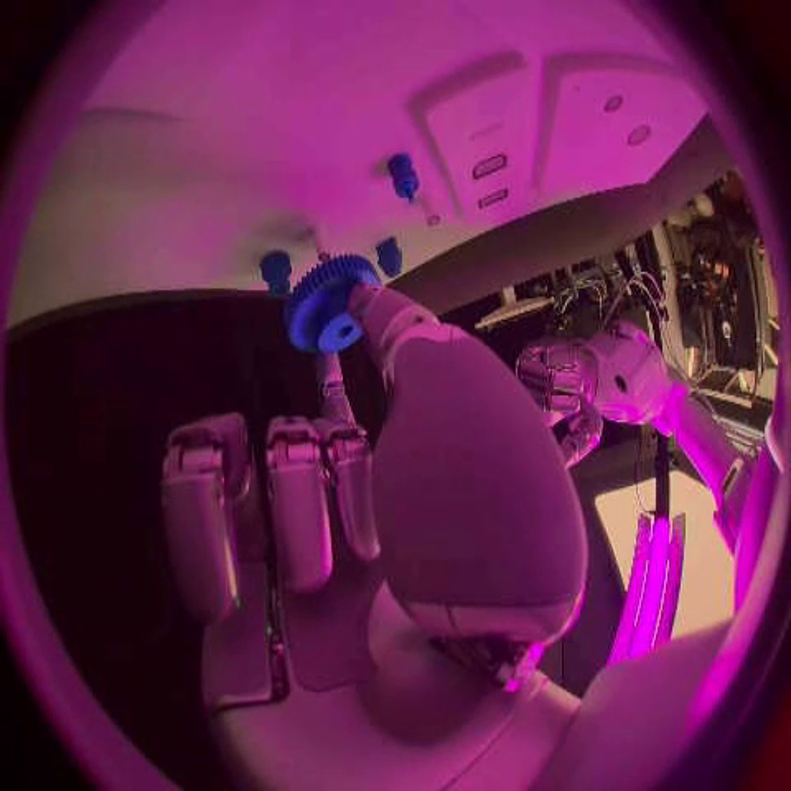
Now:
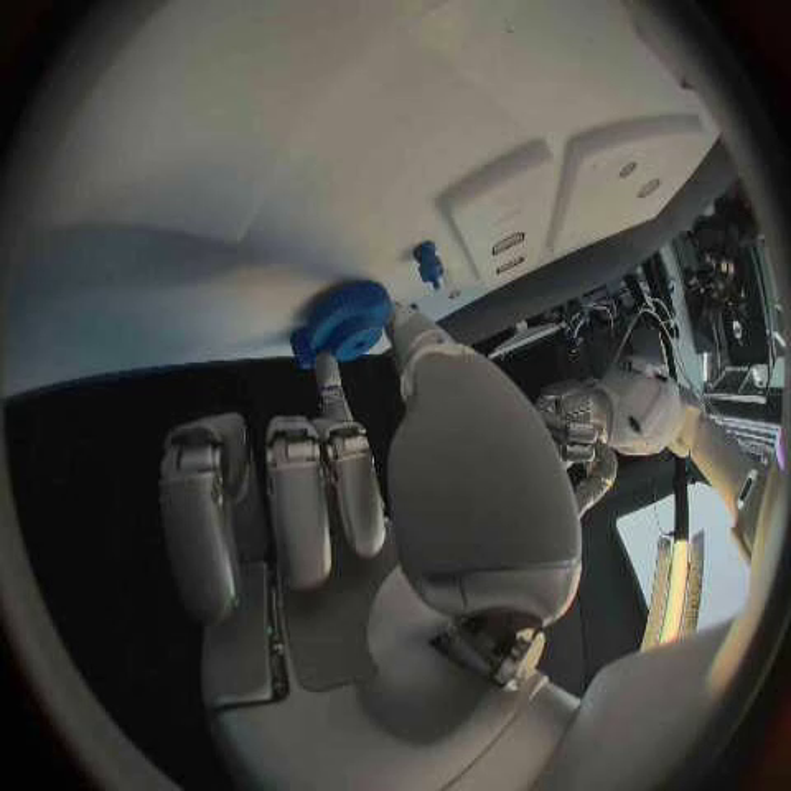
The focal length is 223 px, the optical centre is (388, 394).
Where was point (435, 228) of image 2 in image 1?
[410, 138]
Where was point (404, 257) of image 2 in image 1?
[377, 173]
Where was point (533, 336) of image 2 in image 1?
[521, 309]
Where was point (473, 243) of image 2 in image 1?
[452, 159]
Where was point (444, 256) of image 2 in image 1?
[420, 172]
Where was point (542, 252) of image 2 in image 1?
[528, 193]
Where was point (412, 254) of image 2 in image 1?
[386, 168]
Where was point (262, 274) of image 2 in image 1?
[227, 179]
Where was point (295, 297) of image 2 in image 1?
[263, 212]
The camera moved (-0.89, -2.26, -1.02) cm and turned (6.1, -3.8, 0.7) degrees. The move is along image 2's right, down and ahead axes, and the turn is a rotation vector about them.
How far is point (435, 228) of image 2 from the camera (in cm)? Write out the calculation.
Match in image 1: (410, 138)
Lens distortion: too large to triangulate
Depth by eye ≈ 10.2 cm
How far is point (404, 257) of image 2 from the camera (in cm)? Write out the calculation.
Match in image 1: (377, 173)
Lens distortion: too large to triangulate
Depth by eye ≈ 12.0 cm
